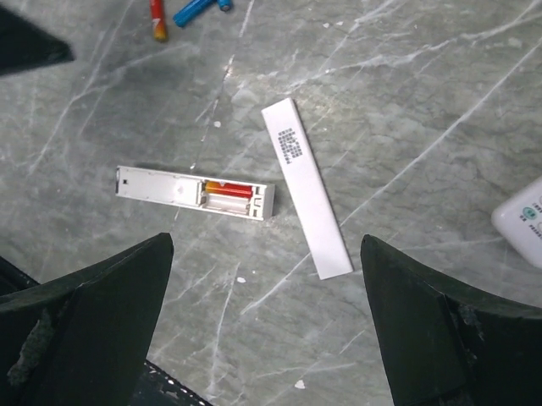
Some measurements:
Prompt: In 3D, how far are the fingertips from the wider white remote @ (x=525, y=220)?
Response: About 178 mm.

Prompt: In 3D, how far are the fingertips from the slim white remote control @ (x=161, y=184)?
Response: About 179 mm.

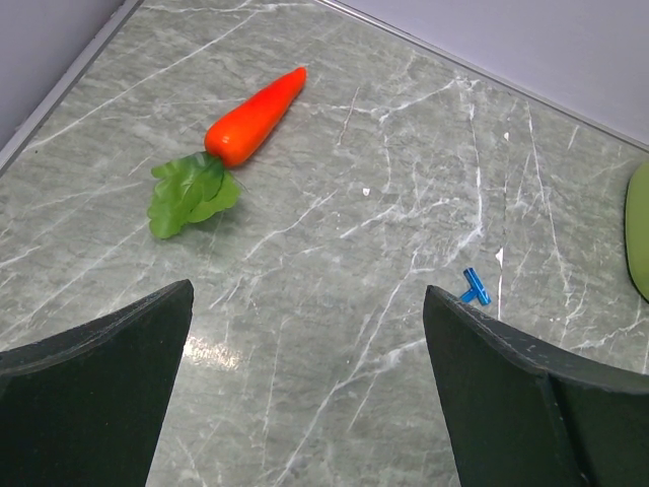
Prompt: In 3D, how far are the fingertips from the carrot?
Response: About 310 mm.

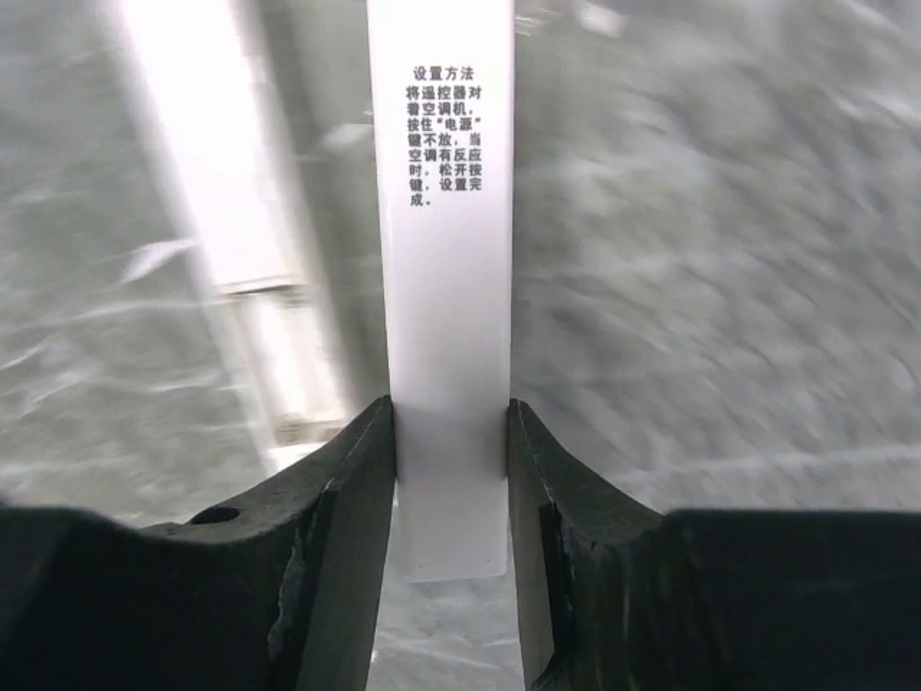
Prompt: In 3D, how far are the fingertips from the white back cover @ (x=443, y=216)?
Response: About 53 mm.

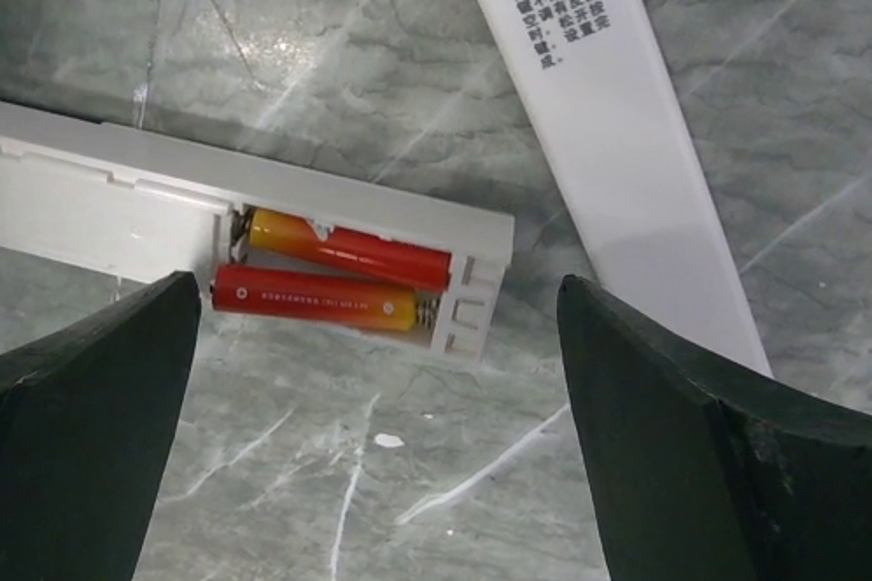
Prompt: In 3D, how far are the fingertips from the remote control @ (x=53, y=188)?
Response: About 74 mm.

